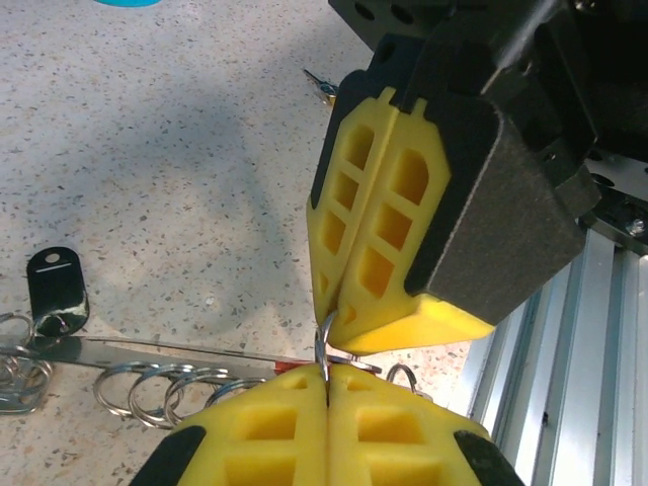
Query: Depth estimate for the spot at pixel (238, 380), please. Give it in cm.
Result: 17.9 cm
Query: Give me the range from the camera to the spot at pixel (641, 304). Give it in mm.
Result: 263 mm
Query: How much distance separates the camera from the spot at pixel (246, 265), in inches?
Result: 8.4 in
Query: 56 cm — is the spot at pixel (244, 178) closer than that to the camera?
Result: Yes
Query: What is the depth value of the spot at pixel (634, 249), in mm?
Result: 293 mm
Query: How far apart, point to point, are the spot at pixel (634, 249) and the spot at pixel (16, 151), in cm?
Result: 41.8 cm
